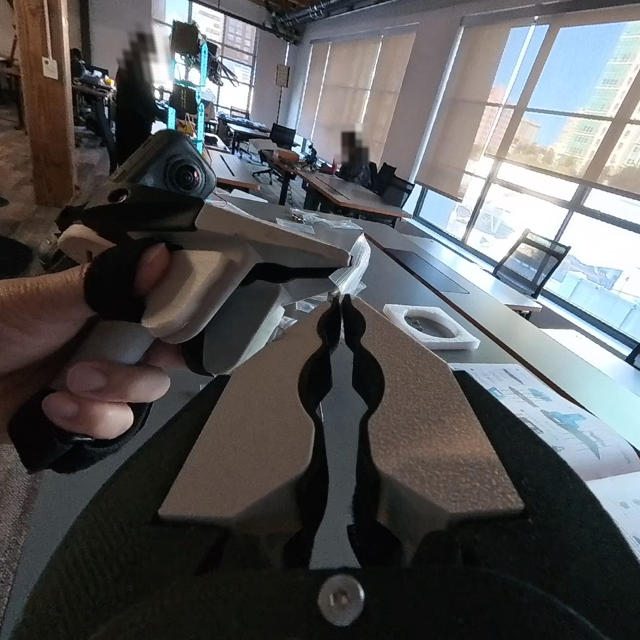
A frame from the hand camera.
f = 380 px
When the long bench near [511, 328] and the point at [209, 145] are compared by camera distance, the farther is the point at [209, 145].
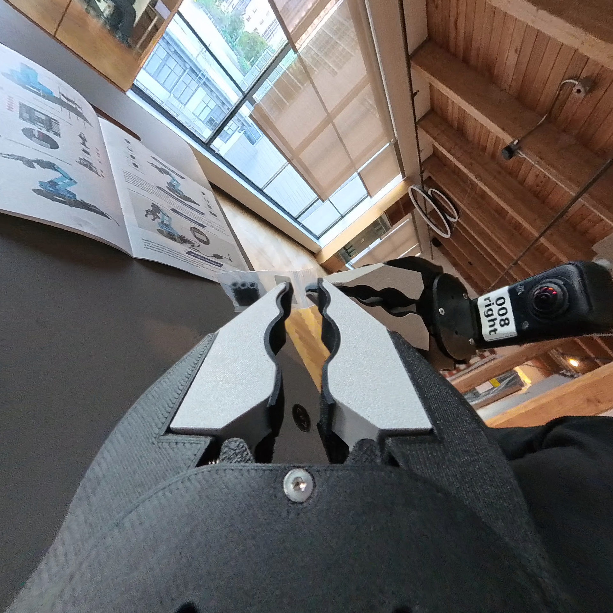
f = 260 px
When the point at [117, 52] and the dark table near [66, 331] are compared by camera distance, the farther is the point at [117, 52].
